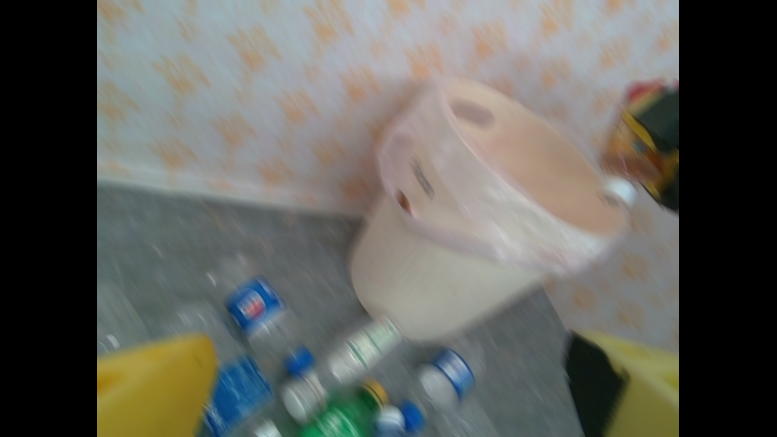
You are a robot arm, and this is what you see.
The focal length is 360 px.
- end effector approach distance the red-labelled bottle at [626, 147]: 27.5 centimetres.
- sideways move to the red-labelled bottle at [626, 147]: 23.1 centimetres to the right.
